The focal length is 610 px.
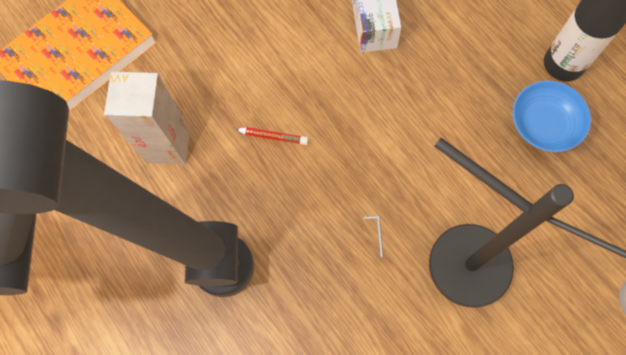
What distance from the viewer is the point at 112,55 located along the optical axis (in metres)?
1.115

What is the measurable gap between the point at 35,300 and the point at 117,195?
1.782ft

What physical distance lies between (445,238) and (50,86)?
743 mm

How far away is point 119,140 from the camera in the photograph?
3.604ft

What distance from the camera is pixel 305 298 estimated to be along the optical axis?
1005mm

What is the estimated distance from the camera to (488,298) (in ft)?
3.225

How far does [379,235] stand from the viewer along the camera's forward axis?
102.8 cm

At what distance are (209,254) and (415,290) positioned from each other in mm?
361

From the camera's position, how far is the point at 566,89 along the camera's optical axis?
107.1 centimetres

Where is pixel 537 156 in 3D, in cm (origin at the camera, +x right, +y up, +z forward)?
(39.0, 3.7, 106.7)

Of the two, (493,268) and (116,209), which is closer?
(116,209)

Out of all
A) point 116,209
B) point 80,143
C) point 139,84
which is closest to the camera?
point 116,209

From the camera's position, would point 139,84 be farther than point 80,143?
No

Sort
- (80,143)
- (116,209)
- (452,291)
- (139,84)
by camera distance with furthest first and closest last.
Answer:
(80,143)
(452,291)
(139,84)
(116,209)

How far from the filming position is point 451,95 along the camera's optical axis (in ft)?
3.631

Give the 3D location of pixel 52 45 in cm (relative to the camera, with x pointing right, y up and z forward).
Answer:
(-47.7, 24.2, 112.5)

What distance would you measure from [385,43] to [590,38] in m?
0.341

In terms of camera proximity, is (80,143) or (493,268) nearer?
(493,268)

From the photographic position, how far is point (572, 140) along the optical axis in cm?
105.5

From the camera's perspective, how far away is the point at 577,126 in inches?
41.93

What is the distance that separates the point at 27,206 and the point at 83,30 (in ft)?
2.422

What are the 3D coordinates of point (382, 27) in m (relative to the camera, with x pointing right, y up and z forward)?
(0.122, 0.260, 1.069)

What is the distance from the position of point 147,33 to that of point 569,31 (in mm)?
734
